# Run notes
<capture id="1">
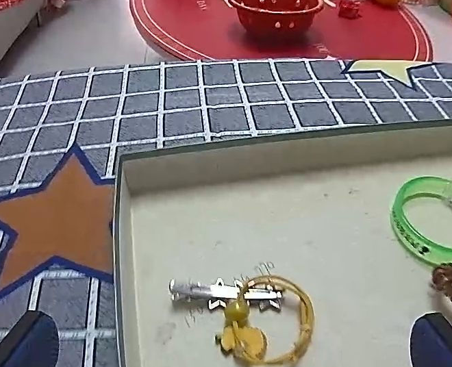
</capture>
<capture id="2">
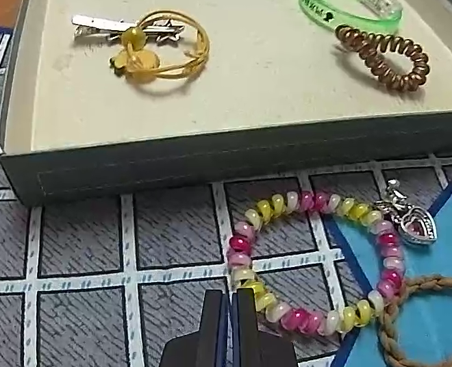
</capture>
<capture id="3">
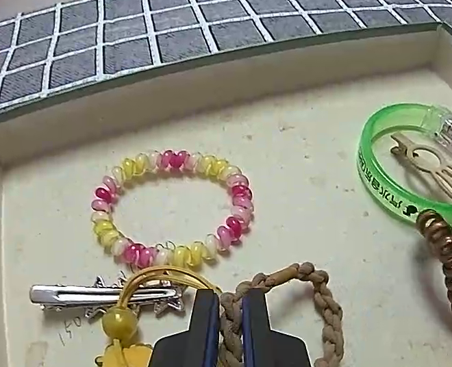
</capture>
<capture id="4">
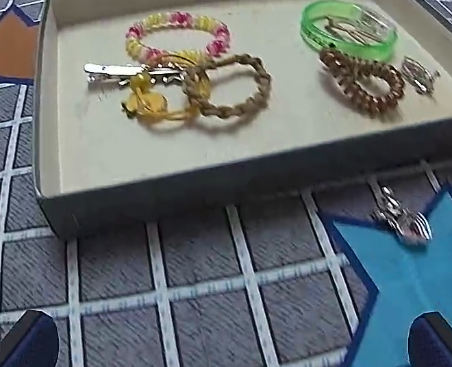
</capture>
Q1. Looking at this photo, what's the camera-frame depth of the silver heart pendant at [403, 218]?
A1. Approx. 202 mm

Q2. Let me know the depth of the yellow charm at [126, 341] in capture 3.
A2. Approx. 146 mm

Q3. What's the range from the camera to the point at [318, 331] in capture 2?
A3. Approx. 146 mm

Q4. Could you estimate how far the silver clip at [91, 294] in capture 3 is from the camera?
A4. Approx. 157 mm

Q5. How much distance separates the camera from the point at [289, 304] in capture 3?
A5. Approx. 161 mm

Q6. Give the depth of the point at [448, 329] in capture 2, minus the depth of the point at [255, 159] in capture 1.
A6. -145 mm

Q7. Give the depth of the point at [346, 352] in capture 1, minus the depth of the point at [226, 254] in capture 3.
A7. 31 mm

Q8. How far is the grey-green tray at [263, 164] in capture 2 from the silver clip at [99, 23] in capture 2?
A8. Approx. 127 mm

